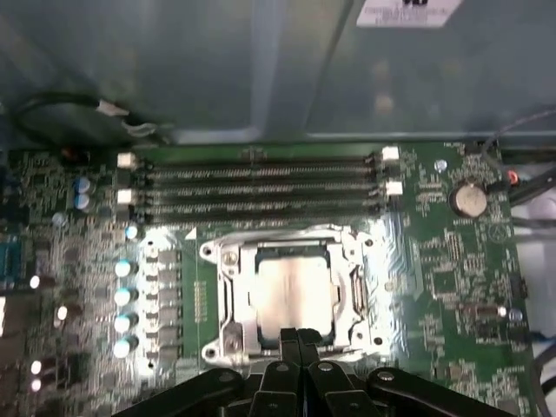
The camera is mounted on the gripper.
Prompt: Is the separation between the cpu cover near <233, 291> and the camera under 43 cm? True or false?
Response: true

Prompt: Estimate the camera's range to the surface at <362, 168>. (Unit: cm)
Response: 20.9

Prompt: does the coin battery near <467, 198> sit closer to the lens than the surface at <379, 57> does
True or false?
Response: false

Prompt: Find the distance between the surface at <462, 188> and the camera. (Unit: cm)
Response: 21.0

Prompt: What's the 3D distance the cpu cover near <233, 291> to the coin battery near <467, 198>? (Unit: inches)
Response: 5.9

